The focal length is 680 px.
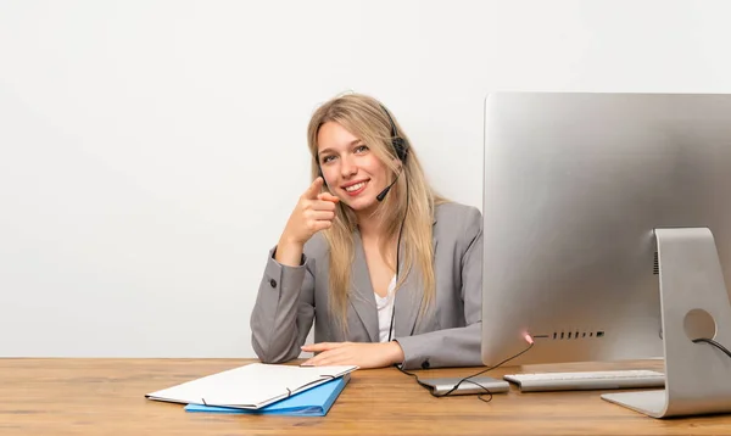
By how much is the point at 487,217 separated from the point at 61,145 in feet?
5.86

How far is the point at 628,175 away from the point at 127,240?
69.8 inches

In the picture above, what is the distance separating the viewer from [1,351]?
2.38m

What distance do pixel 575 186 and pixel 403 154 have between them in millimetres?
1035

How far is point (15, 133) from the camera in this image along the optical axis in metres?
2.33

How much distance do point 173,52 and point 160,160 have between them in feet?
1.20

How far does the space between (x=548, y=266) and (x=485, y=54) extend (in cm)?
139

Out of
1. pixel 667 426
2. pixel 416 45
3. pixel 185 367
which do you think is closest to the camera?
pixel 667 426

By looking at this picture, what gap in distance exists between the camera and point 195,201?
2.31 m

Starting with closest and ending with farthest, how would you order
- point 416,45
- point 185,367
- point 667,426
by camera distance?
1. point 667,426
2. point 185,367
3. point 416,45

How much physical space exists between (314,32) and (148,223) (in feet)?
2.83

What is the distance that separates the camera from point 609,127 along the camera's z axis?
1046 millimetres

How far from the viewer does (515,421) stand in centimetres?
100

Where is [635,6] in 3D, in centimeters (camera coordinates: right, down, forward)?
(92, -72, 233)

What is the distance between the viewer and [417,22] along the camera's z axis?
7.55 feet

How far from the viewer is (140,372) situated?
1403 millimetres

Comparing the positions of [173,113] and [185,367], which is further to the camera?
[173,113]

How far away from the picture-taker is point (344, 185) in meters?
2.00

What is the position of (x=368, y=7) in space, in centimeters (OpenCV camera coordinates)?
(1, -71, 229)

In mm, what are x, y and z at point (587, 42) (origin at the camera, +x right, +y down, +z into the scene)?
(757, -599, 2320)

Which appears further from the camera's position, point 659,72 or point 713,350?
point 659,72

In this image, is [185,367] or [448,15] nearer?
[185,367]

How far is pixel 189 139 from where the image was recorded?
2.31 m
